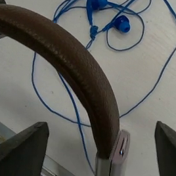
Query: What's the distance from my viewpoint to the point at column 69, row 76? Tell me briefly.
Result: Approximately 4.6 inches.
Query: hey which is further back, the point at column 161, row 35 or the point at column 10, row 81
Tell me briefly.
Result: The point at column 10, row 81, I'd say.
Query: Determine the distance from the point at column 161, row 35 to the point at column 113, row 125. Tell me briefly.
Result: About 7.2 inches apart.
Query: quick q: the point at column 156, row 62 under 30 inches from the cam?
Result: Yes.
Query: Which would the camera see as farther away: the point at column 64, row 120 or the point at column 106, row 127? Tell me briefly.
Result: The point at column 64, row 120 is farther.
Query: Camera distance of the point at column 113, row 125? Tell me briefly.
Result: The camera is 5.1 inches from the point at column 113, row 125.
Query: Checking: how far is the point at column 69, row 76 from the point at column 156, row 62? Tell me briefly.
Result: 7.4 inches
